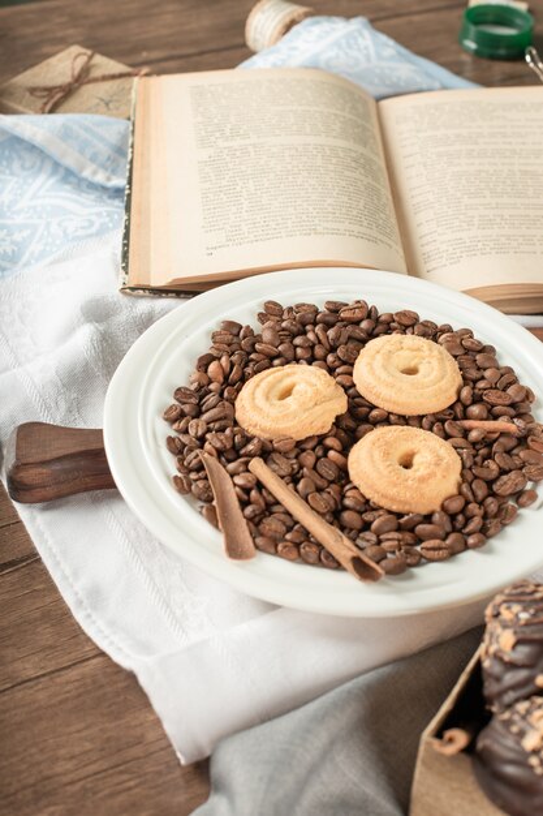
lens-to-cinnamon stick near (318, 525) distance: 61 cm
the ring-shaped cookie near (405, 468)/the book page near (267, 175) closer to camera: the ring-shaped cookie
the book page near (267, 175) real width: 13 cm
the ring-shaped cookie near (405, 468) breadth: 5 cm
